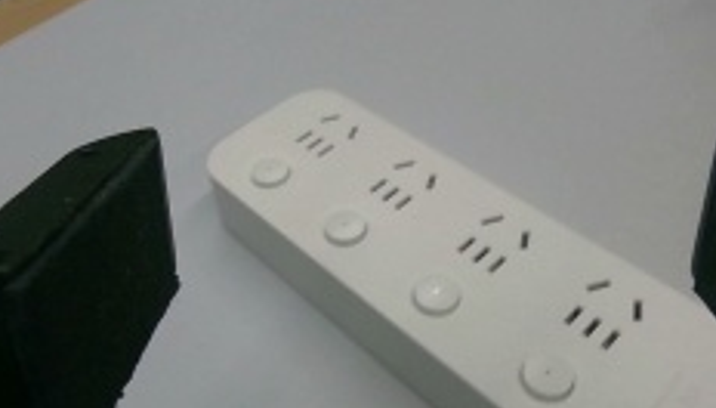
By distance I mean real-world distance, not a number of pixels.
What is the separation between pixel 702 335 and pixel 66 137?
0.955 ft

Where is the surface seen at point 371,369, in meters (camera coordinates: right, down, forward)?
(0.005, 0.056, 0.228)

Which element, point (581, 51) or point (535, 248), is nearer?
point (535, 248)

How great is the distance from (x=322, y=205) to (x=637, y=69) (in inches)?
7.37

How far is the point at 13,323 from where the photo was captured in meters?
0.07

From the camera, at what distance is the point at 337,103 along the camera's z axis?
0.28 metres

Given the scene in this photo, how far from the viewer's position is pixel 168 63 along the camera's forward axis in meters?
0.37

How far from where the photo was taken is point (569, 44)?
1.143 ft

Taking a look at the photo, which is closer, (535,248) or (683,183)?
(535,248)

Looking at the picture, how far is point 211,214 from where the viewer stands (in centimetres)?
28.8

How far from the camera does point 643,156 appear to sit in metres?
0.29

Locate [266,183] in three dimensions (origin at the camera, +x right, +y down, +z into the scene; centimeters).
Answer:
(-3.4, -0.8, 25.0)

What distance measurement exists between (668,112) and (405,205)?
0.15 m

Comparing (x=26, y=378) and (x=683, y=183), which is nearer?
(x=26, y=378)

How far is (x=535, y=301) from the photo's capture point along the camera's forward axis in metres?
0.20

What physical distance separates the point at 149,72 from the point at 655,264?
0.27 meters

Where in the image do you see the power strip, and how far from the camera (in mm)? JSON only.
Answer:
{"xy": [473, 292], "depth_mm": 209}

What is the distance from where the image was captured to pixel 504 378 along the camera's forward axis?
0.614 ft
